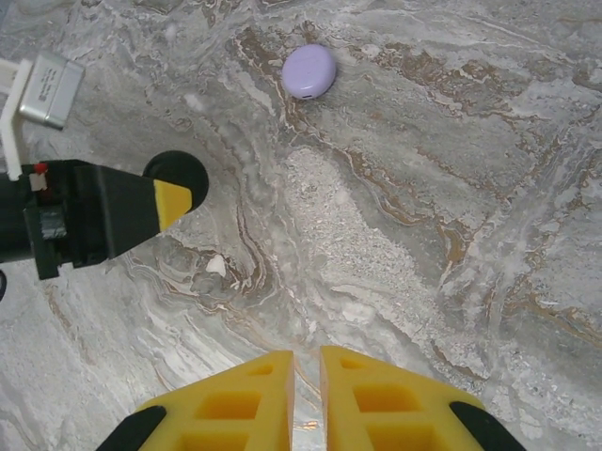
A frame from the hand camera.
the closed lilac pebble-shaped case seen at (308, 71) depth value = 31.8 centimeters
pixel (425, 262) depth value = 26.6 centimeters
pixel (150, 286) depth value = 35.3 centimeters
